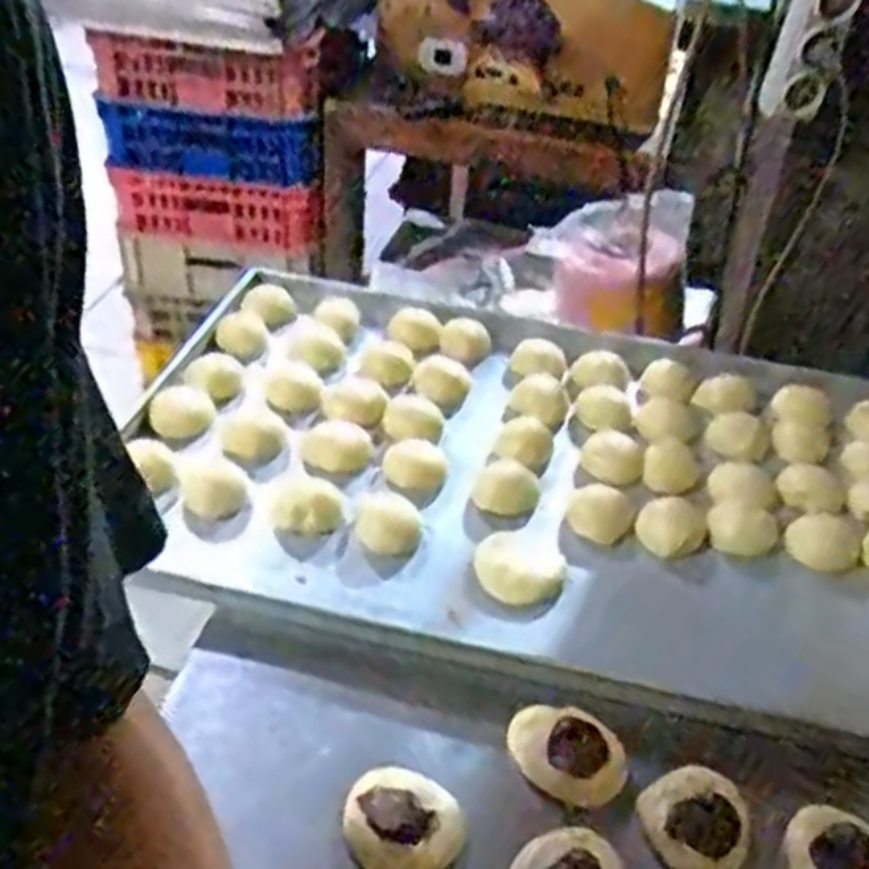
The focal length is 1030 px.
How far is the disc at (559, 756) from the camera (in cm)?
67.3
